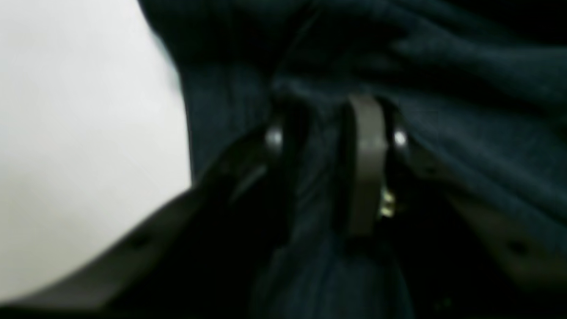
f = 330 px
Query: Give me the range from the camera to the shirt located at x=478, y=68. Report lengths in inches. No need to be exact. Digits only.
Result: 4
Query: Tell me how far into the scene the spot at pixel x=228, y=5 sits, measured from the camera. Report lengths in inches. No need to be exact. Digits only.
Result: 4
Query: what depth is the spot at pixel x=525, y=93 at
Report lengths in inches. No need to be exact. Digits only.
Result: 4
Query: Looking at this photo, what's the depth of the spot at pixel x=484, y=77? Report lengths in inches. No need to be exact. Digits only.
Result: 4
